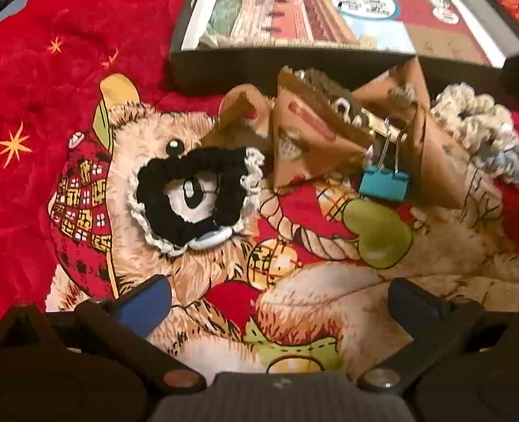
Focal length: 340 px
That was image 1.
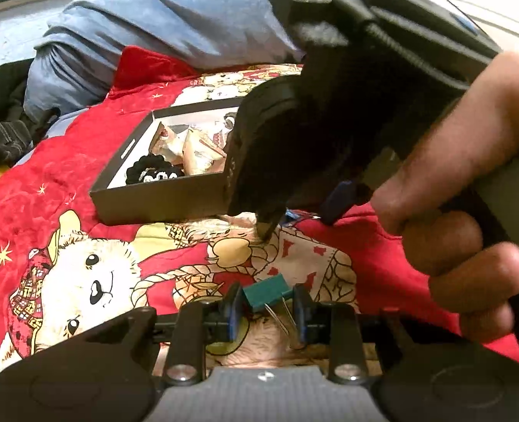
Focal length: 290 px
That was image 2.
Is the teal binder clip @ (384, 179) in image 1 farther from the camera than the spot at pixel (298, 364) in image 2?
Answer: yes
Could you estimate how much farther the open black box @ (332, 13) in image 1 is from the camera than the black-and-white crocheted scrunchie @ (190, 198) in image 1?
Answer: 8.6 centimetres
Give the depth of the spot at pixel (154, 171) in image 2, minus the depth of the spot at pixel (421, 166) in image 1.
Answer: 10.6 centimetres
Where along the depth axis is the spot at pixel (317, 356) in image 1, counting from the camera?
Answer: 14.7 centimetres
